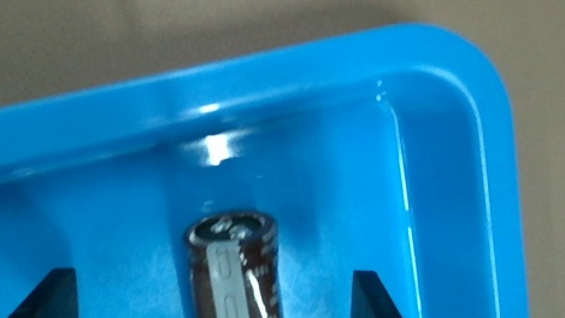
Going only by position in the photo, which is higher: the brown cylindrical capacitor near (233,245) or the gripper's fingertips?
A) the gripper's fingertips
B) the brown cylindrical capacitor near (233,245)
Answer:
B
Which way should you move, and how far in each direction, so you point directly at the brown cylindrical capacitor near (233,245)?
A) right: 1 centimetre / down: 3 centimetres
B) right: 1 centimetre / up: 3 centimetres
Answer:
B
